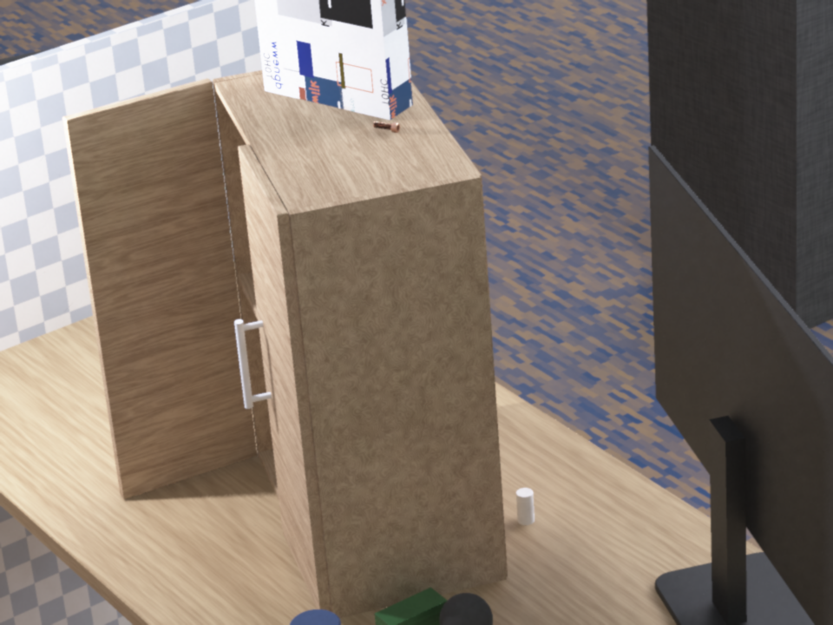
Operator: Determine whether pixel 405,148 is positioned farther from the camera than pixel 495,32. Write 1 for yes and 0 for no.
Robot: 0
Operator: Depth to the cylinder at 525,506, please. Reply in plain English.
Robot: Around 11.2 feet.
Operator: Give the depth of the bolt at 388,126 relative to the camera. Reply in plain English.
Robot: I'd estimate 10.4 feet.
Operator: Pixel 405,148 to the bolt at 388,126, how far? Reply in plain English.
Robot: Approximately 0.2 feet.
